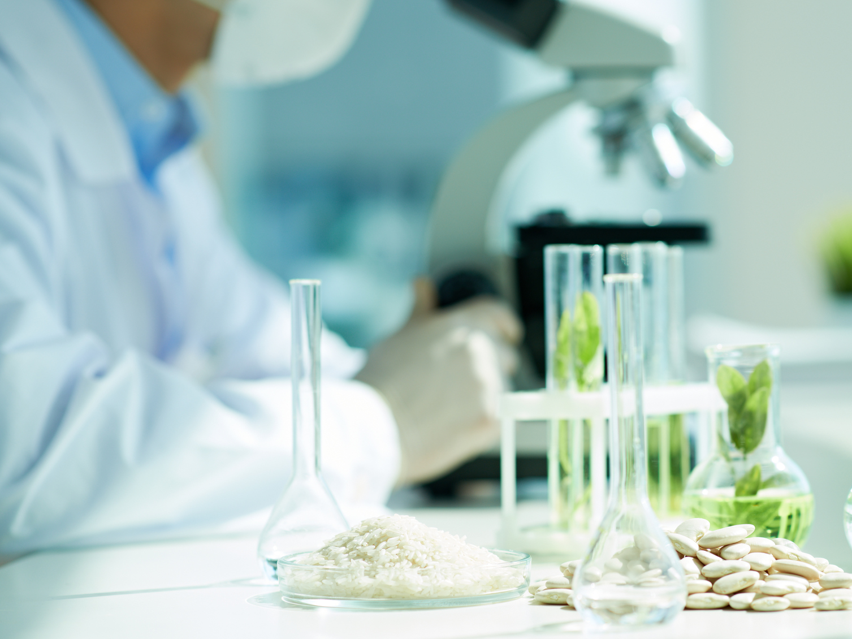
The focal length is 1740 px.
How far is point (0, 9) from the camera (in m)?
1.101
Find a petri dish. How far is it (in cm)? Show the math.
Location: (350, 584)
Endpoints: (281, 589), (527, 582)
Apparent size = sqrt((527 - 281)^2 + (589 - 582)^2) = 246 px
True size: about 9.7 cm
Depth = focal length * true size / apparent size = 1740 * 9.7 / 246 = 68.6 cm
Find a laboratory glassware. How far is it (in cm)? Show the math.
Location: (628, 518)
Endpoints: (623, 273), (631, 624)
Apparent size = sqrt((631 - 623)^2 + (624 - 273)^2) = 351 px
True size: about 12.8 cm
Depth = focal length * true size / apparent size = 1740 * 12.8 / 351 = 63.5 cm
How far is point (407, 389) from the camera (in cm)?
99.3
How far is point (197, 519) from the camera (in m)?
0.859
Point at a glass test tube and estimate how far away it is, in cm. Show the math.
Location: (573, 376)
Endpoints: (573, 245), (575, 530)
Apparent size = sqrt((575 - 573)^2 + (530 - 245)^2) = 285 px
True size: about 12.8 cm
Depth = focal length * true size / apparent size = 1740 * 12.8 / 285 = 78.1 cm
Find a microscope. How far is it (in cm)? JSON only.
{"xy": [554, 40], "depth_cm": 104.0}
